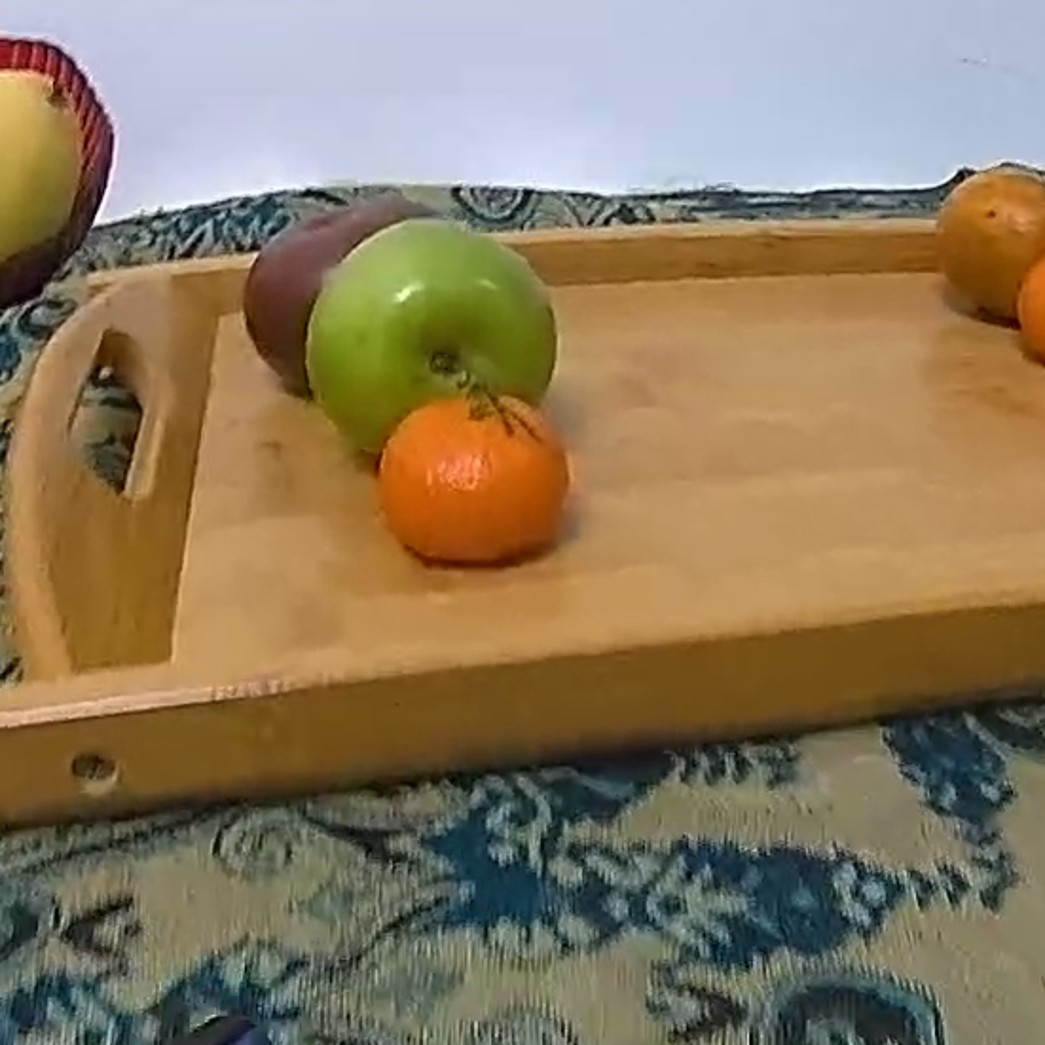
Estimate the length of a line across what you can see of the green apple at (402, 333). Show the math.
Real size ≈ 5.6 cm
Opposite edges: (307, 365), (545, 287)
Size in pixels = √((545 - 307)² + (365 - 287)²) = 250 px
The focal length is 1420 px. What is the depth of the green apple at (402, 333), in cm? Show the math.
Depth = focal length · real size / size in pixels = 1420 · 5.6 / 250 = 31.8 cm
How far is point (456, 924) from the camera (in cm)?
21.9
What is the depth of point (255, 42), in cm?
64.0
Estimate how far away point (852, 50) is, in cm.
72.0
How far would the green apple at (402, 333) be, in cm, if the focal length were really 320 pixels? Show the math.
Depth = focal length · real size / size in pixels = 320 · 5.6 / 250 = 7.2 cm
